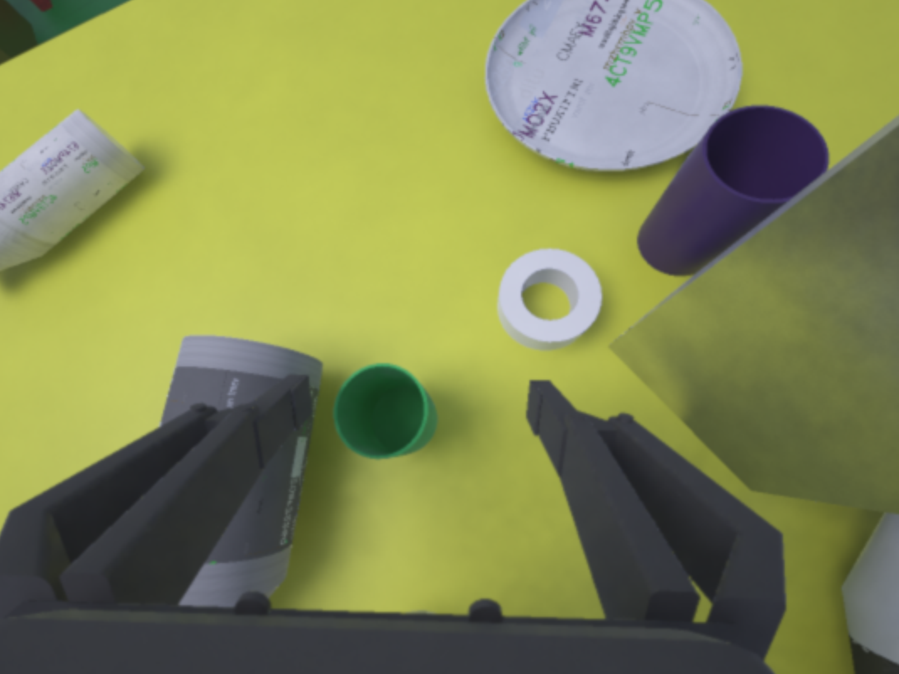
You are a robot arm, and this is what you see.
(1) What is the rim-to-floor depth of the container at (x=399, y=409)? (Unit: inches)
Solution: 2
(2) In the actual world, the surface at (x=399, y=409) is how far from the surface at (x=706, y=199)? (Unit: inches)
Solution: 7
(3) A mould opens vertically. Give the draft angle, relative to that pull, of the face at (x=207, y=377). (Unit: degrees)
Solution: 88
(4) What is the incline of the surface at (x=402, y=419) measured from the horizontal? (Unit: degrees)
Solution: 0
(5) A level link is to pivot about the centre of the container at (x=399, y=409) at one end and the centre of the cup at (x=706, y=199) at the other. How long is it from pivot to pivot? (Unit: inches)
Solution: 8
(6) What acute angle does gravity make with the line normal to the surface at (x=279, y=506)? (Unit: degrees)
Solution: 76
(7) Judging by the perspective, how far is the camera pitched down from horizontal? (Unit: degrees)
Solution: 73
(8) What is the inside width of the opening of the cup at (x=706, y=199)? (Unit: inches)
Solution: 2
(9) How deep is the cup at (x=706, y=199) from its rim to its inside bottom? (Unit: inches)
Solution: 3
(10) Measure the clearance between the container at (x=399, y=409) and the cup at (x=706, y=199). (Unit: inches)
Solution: 6
